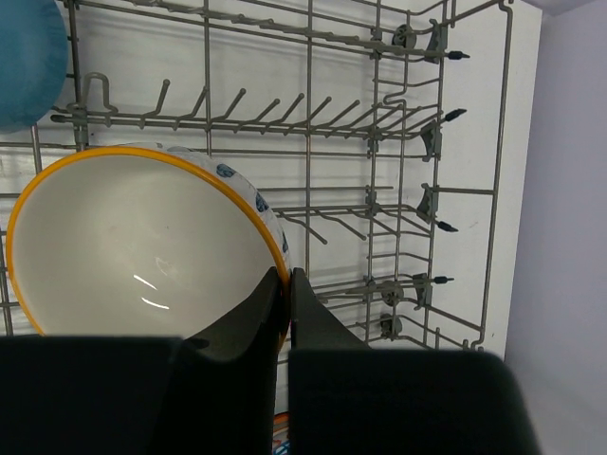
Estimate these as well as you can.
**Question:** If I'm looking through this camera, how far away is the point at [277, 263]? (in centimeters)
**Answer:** 13.0 cm

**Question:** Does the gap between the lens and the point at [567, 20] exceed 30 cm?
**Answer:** yes

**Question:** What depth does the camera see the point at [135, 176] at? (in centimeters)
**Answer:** 15.1 cm

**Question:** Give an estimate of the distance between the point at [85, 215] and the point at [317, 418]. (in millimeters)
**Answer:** 158 mm

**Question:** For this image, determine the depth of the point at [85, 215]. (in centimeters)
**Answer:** 15.5 cm

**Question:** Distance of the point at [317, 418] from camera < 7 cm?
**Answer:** yes

